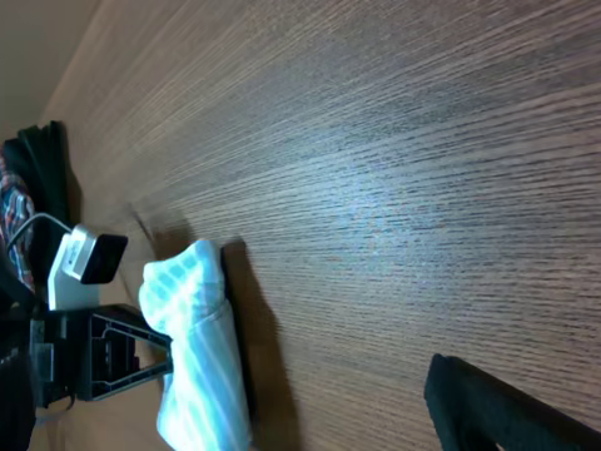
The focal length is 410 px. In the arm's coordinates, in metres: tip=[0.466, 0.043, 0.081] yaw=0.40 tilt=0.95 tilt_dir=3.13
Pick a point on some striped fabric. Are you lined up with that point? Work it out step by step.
Striped fabric: pixel (202, 424)
Spot straight below the gripper: (439, 304)
Error right in the picture ≈ -0.119 m
Error up in the picture ≈ -0.095 m
Picture right, in the arm's axes = (cos(yaw), sin(yaw)) = (cos(0.40), sin(0.40)) = (0.921, 0.389)
Picture up, in the arm's axes = (-sin(yaw), cos(yaw)) = (-0.389, 0.921)
Move = error right × picture right + error up × picture up = -0.119 × (0.921, 0.389) + (-0.095) × (-0.389, 0.921) = (-0.073, -0.134) m
Target = tip + move = (0.466, 0.043) + (-0.073, -0.134) = (0.393, -0.091) m
Distance to move = √((-0.073)² + (-0.134)²) = 0.153 m
Lined up (within 0.02 m)? 0.153 ≥ 0.02, so no
